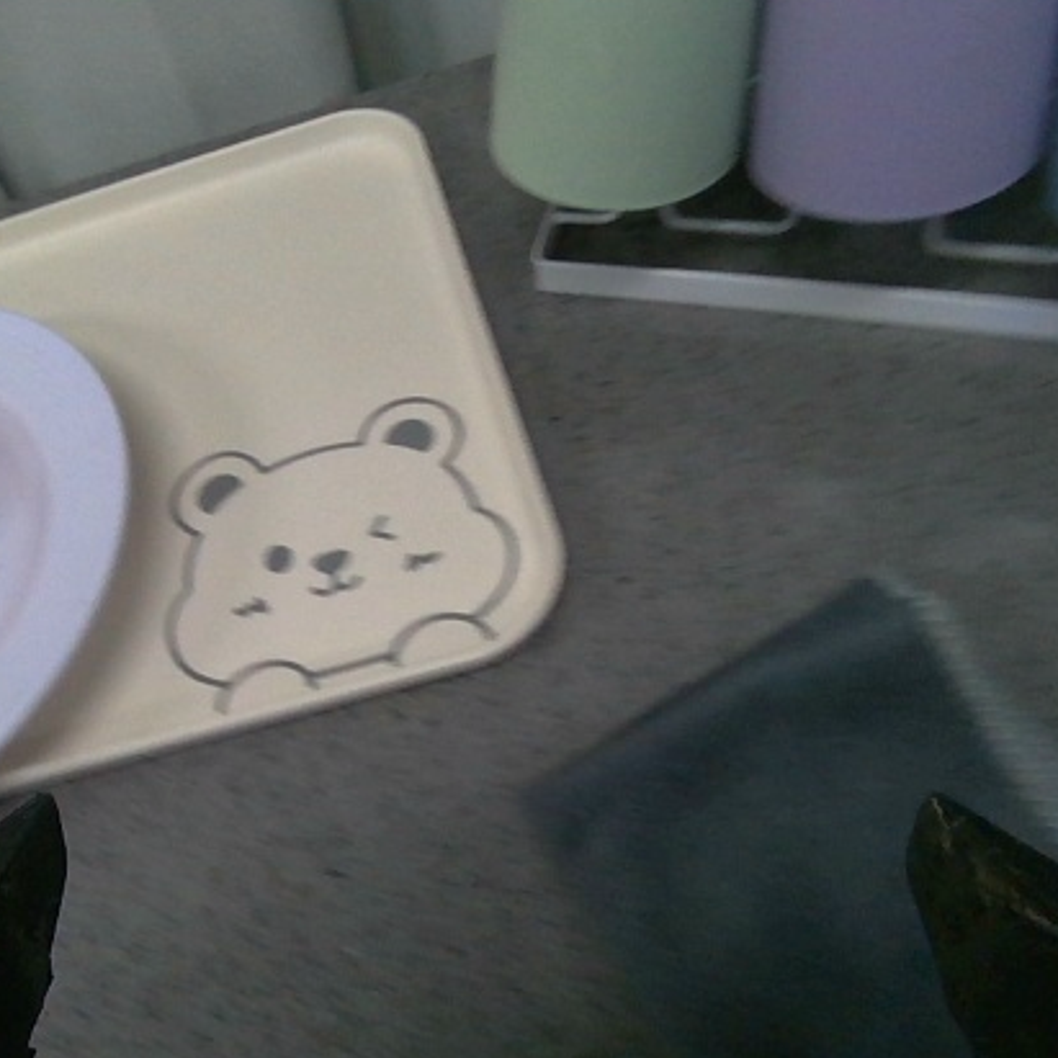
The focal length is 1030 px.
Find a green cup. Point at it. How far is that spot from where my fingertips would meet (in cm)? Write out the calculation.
Where the fingertips would meet: at (460, 822), depth ≈ 10.0 cm
Green cup: at (621, 78), depth ≈ 28.6 cm
Forward = object depth - fingertip depth = 28.6 - 10.0 = 18.6 cm
Right of the fingertips ≈ 6.0 cm
Down from the fingertips ≈ -16.7 cm
Straight-line distance = sqrt(forward^2 + right^2 + down^2) = sqrt(18.6^2 + 6.0^2 + (-16.7)^2) = 25.7 cm
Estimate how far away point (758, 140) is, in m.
0.303
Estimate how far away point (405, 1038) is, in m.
0.261
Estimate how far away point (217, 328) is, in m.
0.403
